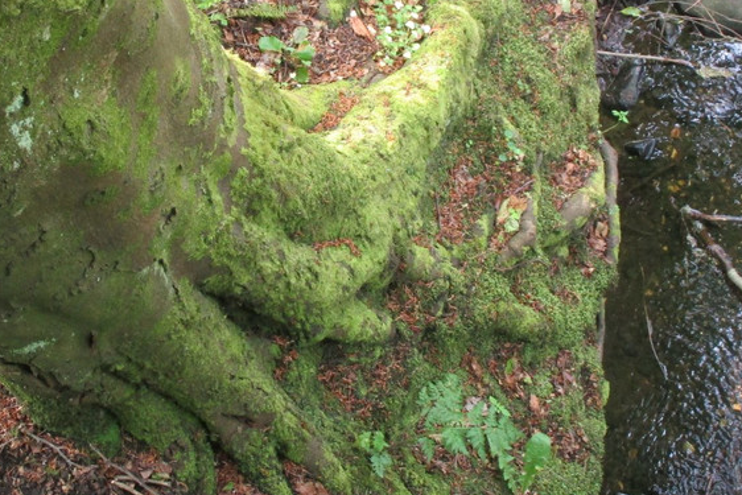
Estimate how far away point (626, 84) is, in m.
6.648
